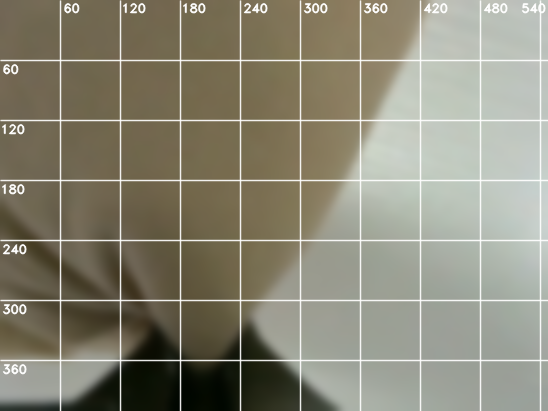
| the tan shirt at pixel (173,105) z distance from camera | 109mm |
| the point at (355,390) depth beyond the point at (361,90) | 93mm |
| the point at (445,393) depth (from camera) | 214mm |
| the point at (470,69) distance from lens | 169mm |
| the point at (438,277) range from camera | 194mm |
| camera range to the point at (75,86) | 110mm |
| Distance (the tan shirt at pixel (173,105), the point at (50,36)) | 28mm |
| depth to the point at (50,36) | 108mm |
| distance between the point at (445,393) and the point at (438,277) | 51mm |
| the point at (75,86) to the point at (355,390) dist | 154mm |
